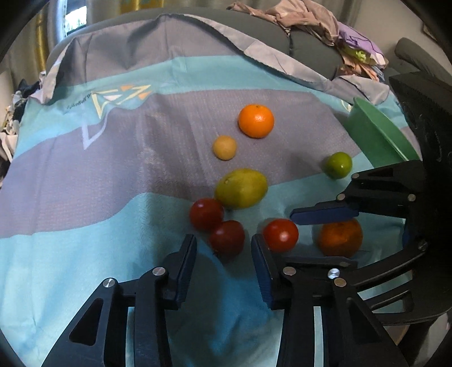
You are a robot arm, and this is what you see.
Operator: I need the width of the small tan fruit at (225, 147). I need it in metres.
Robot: 0.026m
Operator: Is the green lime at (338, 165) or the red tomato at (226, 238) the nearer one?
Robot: The red tomato
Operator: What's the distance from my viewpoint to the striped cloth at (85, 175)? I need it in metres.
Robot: 0.147m
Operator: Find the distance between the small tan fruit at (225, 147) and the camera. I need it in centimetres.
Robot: 17.4cm
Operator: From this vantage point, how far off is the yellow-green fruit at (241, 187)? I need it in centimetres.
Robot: 13.5cm
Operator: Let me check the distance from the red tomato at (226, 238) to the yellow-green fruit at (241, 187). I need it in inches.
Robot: 1.6in
